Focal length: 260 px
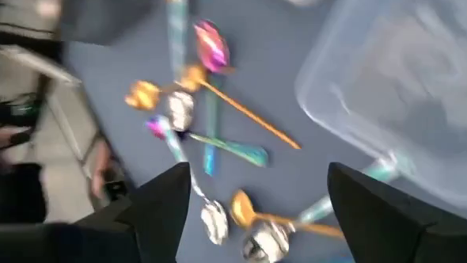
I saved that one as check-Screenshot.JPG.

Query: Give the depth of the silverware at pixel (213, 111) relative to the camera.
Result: about 0.347 m
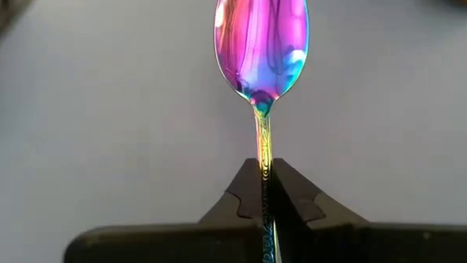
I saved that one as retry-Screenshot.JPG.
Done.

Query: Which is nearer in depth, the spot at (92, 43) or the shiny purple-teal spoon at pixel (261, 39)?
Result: the shiny purple-teal spoon at pixel (261, 39)
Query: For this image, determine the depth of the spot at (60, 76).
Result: about 0.164 m
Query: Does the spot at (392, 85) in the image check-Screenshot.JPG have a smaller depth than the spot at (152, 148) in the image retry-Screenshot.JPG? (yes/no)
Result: no
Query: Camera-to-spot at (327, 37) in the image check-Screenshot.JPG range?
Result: about 0.252 m
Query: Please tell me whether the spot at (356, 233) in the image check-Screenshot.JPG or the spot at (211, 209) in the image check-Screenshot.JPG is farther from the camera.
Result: the spot at (211, 209) in the image check-Screenshot.JPG
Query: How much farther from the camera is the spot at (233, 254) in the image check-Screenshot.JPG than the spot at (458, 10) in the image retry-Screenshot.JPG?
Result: 0.150 m
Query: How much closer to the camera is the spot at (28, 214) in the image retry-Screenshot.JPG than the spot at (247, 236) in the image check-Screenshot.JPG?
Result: 0.202 m
